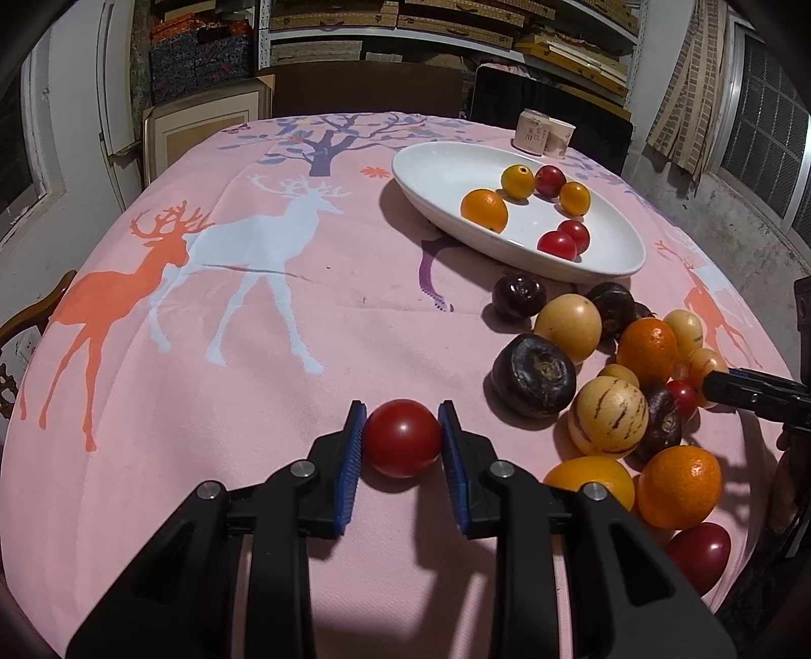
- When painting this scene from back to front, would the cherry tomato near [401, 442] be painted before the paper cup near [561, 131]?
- No
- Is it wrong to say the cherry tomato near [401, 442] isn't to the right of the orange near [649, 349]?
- No
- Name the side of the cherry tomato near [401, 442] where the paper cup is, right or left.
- Right
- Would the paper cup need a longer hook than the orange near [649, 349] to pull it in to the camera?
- Yes
